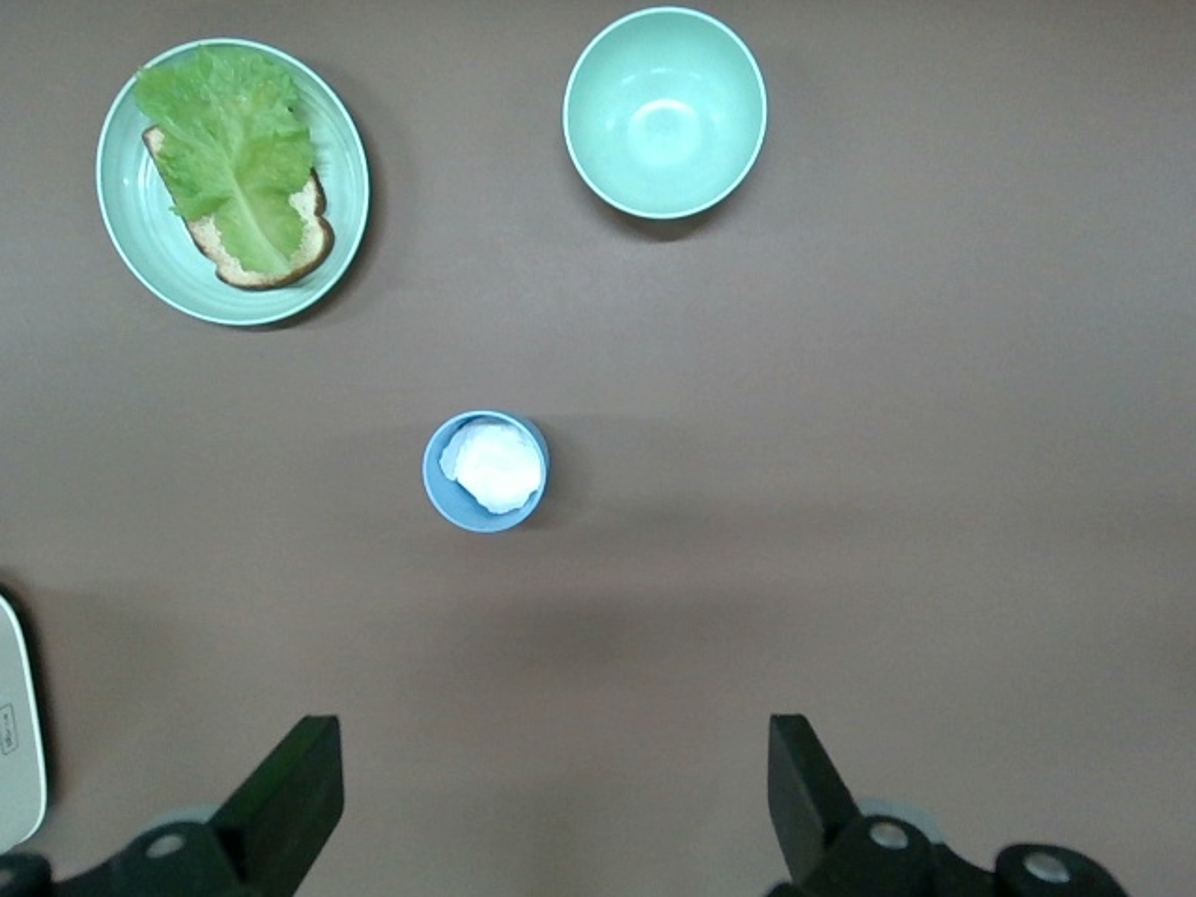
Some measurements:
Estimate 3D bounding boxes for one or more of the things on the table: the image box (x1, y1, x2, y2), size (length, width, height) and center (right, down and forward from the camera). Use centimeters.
small blue bowl: [422, 409, 549, 533], [8.6, 8.1, 7.7], [-7.5, 1.3, 52.7] cm
mint green bowl: [562, 7, 766, 219], [13.2, 13.1, 4.4], [4.6, -23.1, 50.9] cm
mint green plate: [95, 39, 370, 325], [20.2, 19.7, 1.7], [-26.8, -19.5, 53.8] cm

